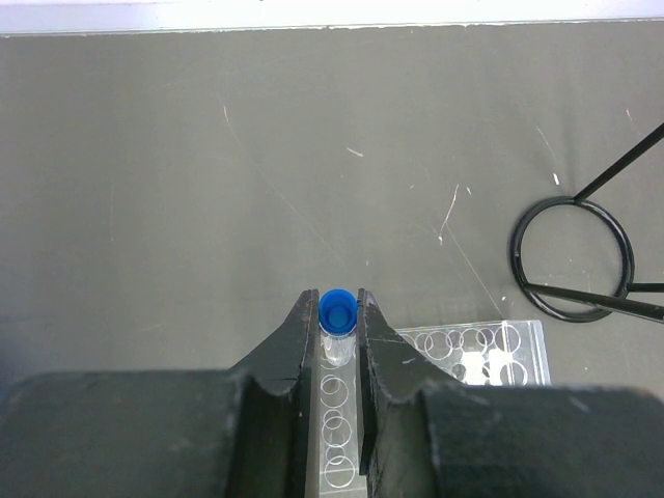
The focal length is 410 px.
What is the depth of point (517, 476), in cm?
2.9
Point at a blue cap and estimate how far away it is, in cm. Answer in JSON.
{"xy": [337, 306], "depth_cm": 12.8}
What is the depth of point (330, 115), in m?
0.266
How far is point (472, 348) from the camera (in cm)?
24.1
